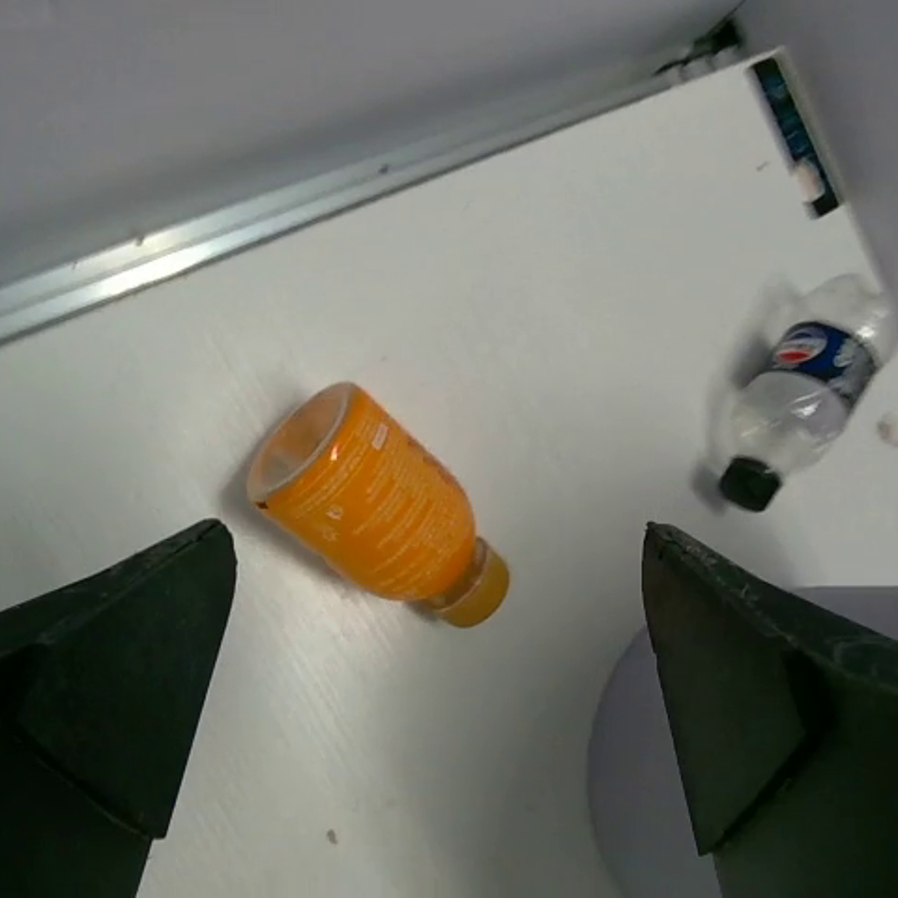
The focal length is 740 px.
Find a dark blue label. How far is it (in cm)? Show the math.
Pixel: (818, 350)
Edge pixels: (781, 338), (869, 380)
Apparent size = √((869 - 781)² + (380 - 338)²) = 98 px
True size ≈ 5.3 cm
Depth = focal length · true size / apparent size = 740 · 5.3 / 98 = 40.0 cm
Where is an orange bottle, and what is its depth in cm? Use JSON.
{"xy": [339, 476], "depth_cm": 27.2}
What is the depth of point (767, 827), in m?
0.087
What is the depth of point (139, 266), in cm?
32.7
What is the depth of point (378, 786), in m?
0.337
